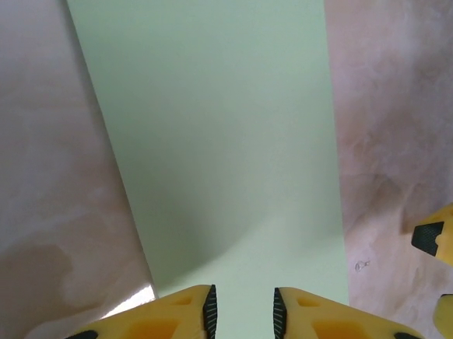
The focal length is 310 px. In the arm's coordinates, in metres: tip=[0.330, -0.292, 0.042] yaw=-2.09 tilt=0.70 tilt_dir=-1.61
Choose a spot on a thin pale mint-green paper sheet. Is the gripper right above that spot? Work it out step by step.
Thin pale mint-green paper sheet: at (212, 89)
Going straight down, the gripper lands at: (204, 272)
Error right in the image ≈ 0.003 m
Error up in the image ≈ 0.066 m
Image right, in the arm's axes = (cos(yaw), sin(yaw)) = (cos(-2.09), sin(-2.09)) = (-0.496, -0.868)
Image up, in the arm's axes = (-sin(yaw), cos(yaw)) = (0.868, -0.496)
Move = error right × image right + error up × image up = 0.003 × (-0.496, -0.868) + 0.066 × (0.868, -0.496) = (0.056, -0.035) m
Goal = tip + move = (0.330, -0.292) + (0.056, -0.035) = (0.386, -0.327) m
Distance to move = √(0.056² + (-0.035)²) = 0.066 m
Lined up (within 0.02 m)? 0.066 ≥ 0.02, so no
